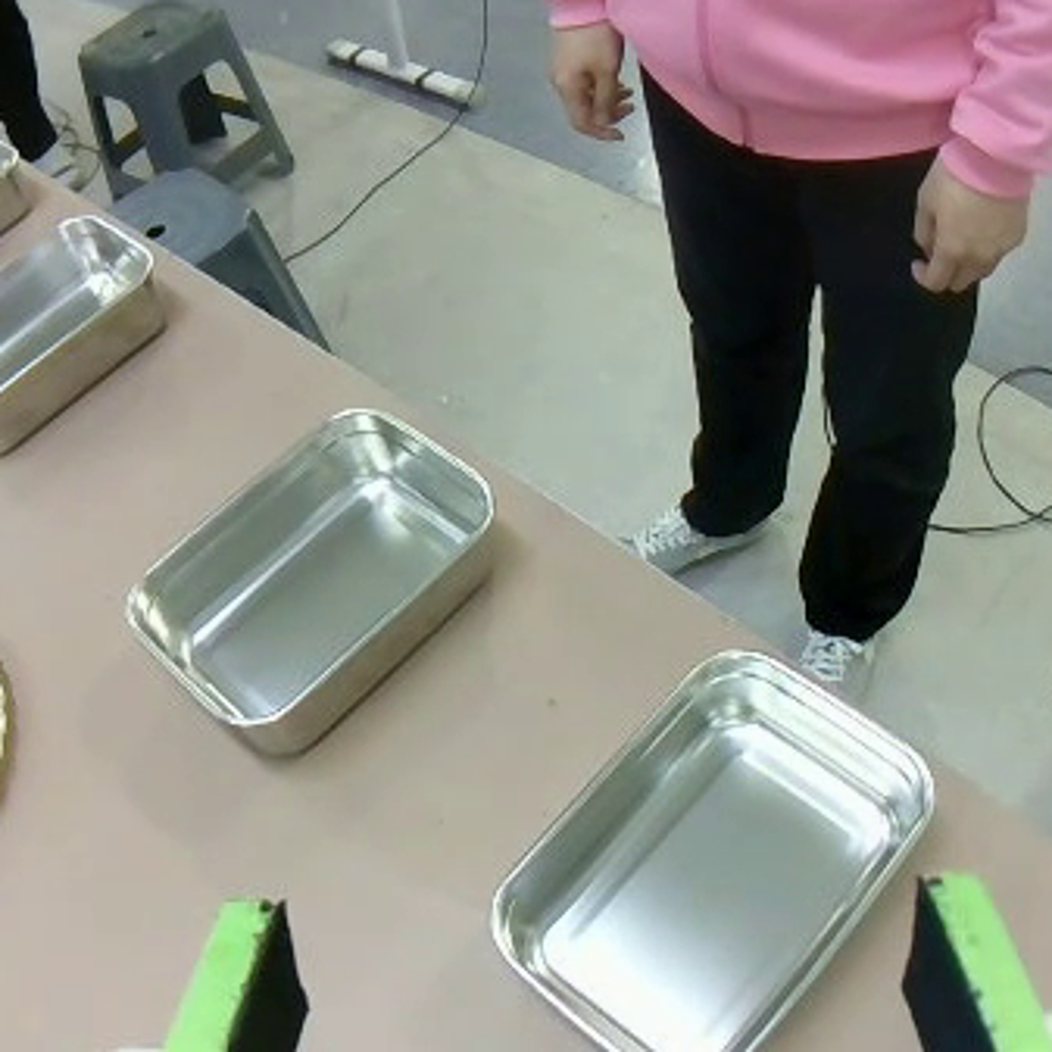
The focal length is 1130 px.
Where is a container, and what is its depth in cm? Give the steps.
Pixel: (719, 863)
Opposite edges: (581, 1025), (845, 709)
Apparent size = √((845 - 581)² + (1025 - 709)²) = 412 px
True size ≈ 18.4 cm
Distance from the camera = focal length × true size / apparent size = 1130 × 18.4 / 412 = 50.5 cm
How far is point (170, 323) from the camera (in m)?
0.769
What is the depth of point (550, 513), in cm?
63.7
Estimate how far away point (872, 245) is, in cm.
92.8
